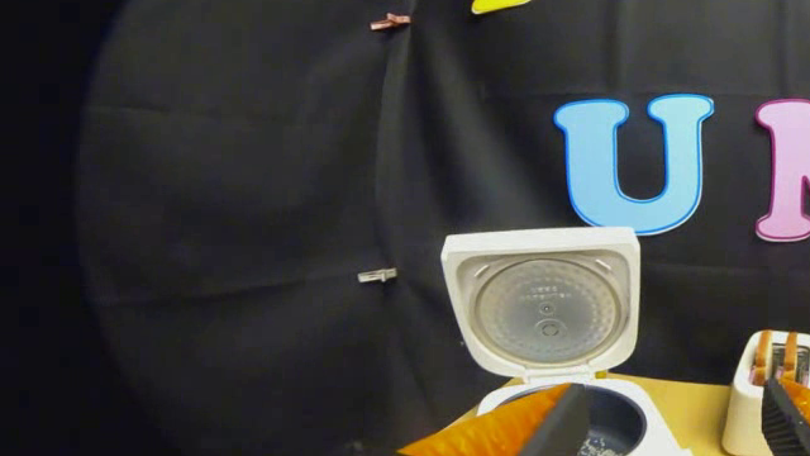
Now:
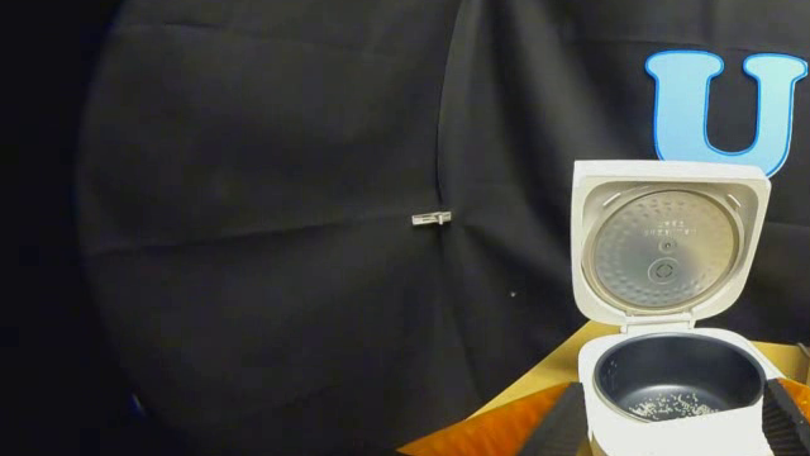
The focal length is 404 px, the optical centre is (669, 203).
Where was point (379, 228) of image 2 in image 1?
[331, 286]
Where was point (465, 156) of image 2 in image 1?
[402, 214]
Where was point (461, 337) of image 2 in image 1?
[420, 384]
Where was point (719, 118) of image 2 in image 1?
[629, 166]
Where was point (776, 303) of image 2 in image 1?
[706, 345]
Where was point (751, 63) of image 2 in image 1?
[655, 107]
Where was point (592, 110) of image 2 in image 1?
[512, 167]
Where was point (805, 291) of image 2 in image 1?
[734, 332]
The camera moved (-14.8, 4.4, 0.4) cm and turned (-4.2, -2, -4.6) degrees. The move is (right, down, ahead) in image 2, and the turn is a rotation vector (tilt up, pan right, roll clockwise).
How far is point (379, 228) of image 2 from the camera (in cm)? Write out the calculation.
In image 1: (331, 286)
Lens distortion: too large to triangulate
Estimated depth ≈ 70.9 cm
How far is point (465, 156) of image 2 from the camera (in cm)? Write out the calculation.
In image 1: (402, 214)
Lens distortion: too large to triangulate
Estimated depth ≈ 88.4 cm
